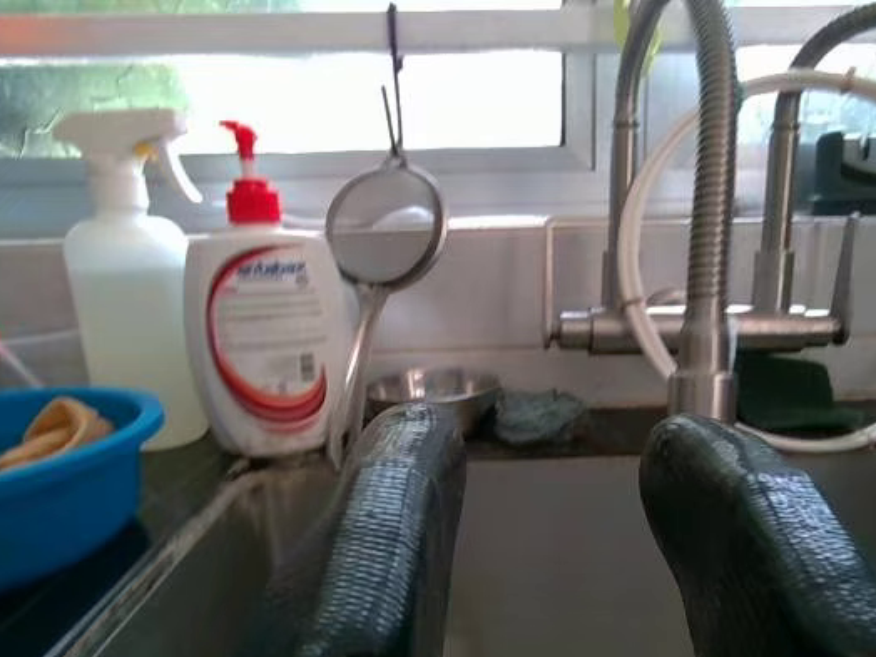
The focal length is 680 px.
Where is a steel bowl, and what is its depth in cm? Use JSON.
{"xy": [467, 393], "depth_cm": 42.8}
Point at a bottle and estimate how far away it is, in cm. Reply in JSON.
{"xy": [126, 254], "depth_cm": 38.9}
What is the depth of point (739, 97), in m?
0.243
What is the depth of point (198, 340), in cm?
38.5
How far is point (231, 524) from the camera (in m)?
0.363
